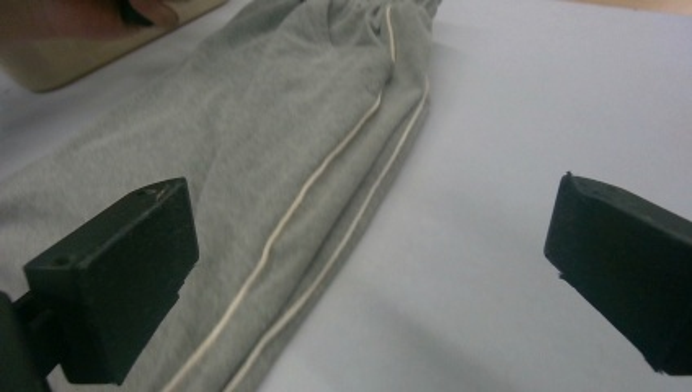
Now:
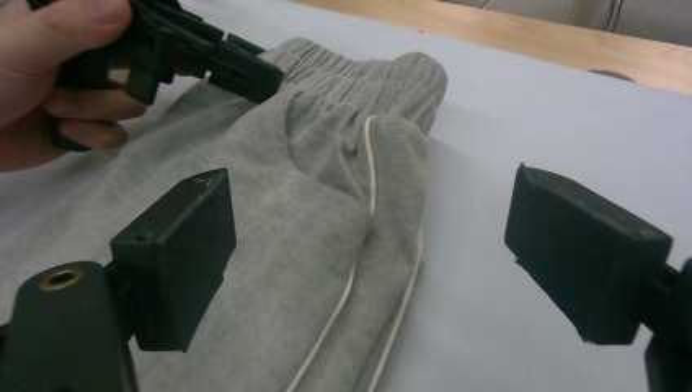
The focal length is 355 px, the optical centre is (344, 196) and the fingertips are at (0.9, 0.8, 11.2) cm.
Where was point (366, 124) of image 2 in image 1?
[387, 10]
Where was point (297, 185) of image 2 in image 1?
[337, 52]
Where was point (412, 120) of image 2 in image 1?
[421, 5]
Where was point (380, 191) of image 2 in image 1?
[398, 51]
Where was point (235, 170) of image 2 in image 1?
[290, 43]
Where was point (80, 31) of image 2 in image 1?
out of view
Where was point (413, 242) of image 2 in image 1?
[422, 78]
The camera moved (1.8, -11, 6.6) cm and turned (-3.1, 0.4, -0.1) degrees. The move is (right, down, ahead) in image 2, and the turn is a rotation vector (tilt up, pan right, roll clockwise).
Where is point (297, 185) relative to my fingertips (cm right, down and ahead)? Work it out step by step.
Same point in image 1: (337, 52)
Lens distortion: small
Corrected for the turn = (337, 52) rotated by (3.1, -0.4, 0.1) degrees = (335, 29)
Shift in y = 29 - 185 = -156 px
Pixels from centre = 29 - 196 = -167 px
Depth = (focal length * move down - pixels from centre * move ahead) / shift = (355 * (-11) - (-167) * 6.6) / (-156) = (-3905 - (-1102.2)) / (-156) = -2802.8 / (-156) = 18.0 cm
Right of the camera = (x - centre x) * depth / focal length = (297 - 344) * 18.0 / 355 = -2.4 cm
Down from the camera = (y - centre y) * depth / focal length = (185 - 196) * 18.0 / 355 = -0.6 cm
From the fingertips = (right, down, depth) - fingertips = (-2.4, -0.6, 18.0) - (0.9, 0.8, 11.2) = (-3.3, -1.4, 6.8) cm
Between the fingers? no
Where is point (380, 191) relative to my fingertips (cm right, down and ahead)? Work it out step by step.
Same point in image 1: (398, 51)
Lens distortion: small
Corrected for the turn = (398, 51) rotated by (3.1, -0.4, 0.1) degrees = (397, 28)
Shift in y = 28 - 191 = -163 px
Pixels from centre = 28 - 196 = -168 px
Depth = (focal length * move down - pixels from centre * move ahead) / shift = (355 * (-11) - (-168) * 6.6) / (-163) = (-3905 - (-1108.8)) / (-163) = -2796.2 / (-163) = 17.2 cm
Right of the camera = (x - centre x) * depth / focal length = (380 - 344) * 17.2 / 355 = 1.7 cm
Down from the camera = (y - centre y) * depth / focal length = (191 - 196) * 17.2 / 355 = -0.2 cm
From the fingertips = (right, down, depth) - fingertips = (1.7, -0.2, 17.2) - (0.9, 0.8, 11.2) = (0.8, -1.0, 6.0) cm
Between the fingers? no
